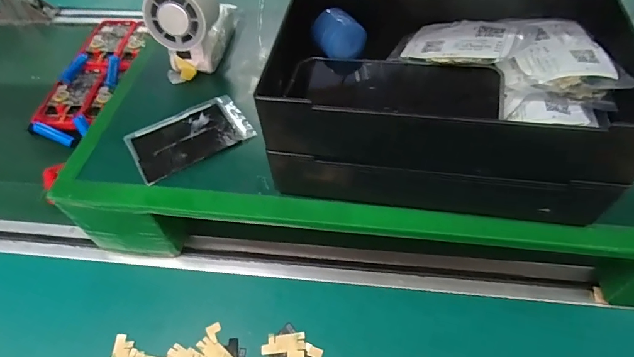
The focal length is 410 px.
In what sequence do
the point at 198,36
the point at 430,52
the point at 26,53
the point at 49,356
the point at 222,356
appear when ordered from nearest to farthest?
the point at 430,52 < the point at 222,356 < the point at 198,36 < the point at 26,53 < the point at 49,356

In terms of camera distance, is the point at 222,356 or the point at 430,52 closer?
the point at 430,52

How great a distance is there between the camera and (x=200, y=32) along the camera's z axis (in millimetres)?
405

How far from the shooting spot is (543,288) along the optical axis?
398 millimetres

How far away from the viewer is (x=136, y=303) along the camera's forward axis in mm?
905

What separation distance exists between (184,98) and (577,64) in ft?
1.183

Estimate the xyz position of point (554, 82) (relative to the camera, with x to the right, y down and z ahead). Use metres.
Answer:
(0.164, -0.067, 0.281)

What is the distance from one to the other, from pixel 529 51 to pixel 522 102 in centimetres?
4.3

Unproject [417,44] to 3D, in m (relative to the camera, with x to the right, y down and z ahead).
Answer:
(0.084, -0.111, 0.338)

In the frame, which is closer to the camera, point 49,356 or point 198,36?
point 198,36

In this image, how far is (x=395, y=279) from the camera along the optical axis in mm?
419

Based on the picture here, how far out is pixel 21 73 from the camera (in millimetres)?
728

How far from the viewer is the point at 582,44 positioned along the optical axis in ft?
0.987

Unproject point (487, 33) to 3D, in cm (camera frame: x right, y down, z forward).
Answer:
(13.5, -11.4, 32.1)

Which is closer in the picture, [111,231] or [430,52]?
[430,52]

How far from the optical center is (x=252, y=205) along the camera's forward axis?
13.64 inches

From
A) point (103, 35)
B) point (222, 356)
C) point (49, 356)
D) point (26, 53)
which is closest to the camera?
point (222, 356)

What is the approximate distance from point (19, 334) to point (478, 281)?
0.832 metres

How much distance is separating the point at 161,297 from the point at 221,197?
682 mm

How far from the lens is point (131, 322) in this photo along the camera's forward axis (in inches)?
35.18

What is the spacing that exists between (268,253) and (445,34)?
0.271 m

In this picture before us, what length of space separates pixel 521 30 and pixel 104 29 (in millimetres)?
627

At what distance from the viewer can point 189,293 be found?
3.090 feet
